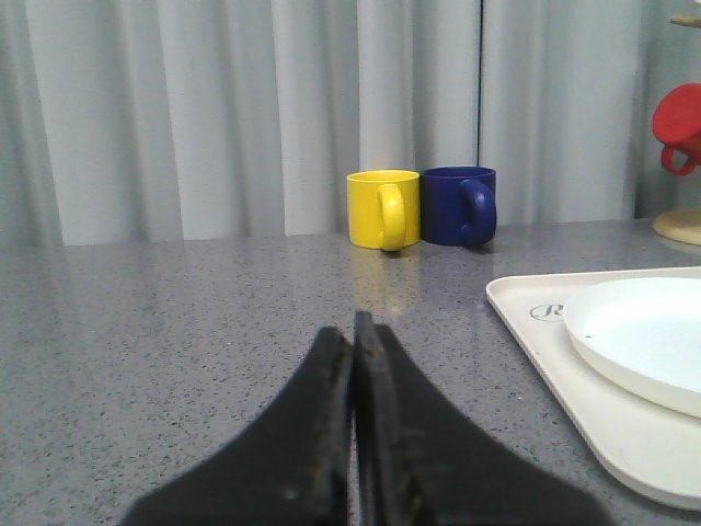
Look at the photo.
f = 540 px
1. Which one is farther, camera-wise: point (206, 351) or point (696, 470)?
a: point (696, 470) b: point (206, 351)
b: point (206, 351)
2. From the camera, how far is point (576, 432)?
a: 24.3 inches b: 11.1 inches
b: 11.1 inches
3. Which is closest to the camera between point (551, 364) and point (277, 212)?
a: point (551, 364) b: point (277, 212)
a: point (551, 364)
4. Compute the depth of point (347, 330) in camera coordinates.
a: 9.8 inches b: 16.4 inches
b: 16.4 inches
5. Point (225, 323) — depth?
a: 37.5 inches b: 81.2 inches c: 175.8 inches d: 17.3 inches
d: 17.3 inches
